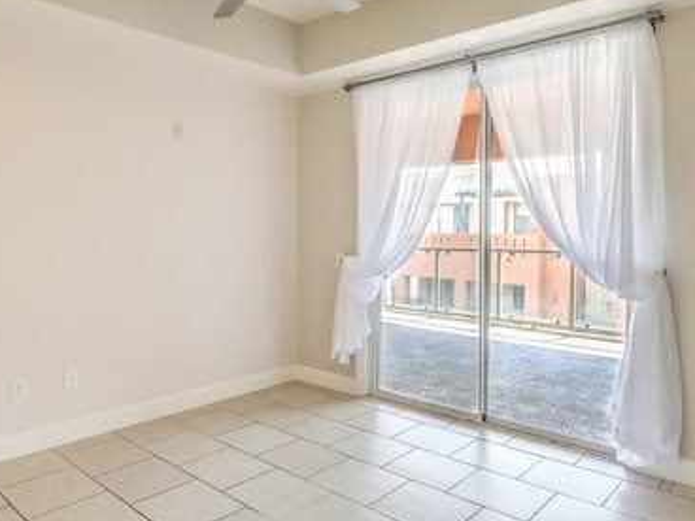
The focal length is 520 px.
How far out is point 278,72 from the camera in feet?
13.8

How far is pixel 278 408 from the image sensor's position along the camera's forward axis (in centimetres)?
422

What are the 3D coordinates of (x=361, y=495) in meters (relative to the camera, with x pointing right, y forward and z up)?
(0.06, 2.89, -1.29)

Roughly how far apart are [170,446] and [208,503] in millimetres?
813

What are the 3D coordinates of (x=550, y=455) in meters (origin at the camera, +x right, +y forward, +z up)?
(1.27, 3.57, -1.26)

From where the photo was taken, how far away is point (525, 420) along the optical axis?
3992 millimetres

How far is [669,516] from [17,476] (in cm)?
353

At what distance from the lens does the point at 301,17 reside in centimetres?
421

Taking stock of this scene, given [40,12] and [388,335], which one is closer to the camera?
[40,12]

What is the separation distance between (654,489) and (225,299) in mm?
3170

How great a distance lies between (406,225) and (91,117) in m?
2.47

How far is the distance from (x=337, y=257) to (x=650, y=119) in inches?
98.4

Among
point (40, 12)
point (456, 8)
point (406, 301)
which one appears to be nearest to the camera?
point (40, 12)

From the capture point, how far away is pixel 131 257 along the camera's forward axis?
3689 millimetres

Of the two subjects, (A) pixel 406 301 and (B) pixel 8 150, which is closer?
(B) pixel 8 150

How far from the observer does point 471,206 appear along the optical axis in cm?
414

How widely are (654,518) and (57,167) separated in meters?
3.95

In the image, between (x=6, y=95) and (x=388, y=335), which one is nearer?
(x=6, y=95)

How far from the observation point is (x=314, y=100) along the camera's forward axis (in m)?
4.88

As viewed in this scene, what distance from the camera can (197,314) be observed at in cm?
419

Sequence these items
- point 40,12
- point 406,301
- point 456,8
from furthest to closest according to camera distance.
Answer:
point 406,301, point 456,8, point 40,12

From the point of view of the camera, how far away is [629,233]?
10.8 feet

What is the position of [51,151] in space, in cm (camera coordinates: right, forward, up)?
(-195, 318, 72)
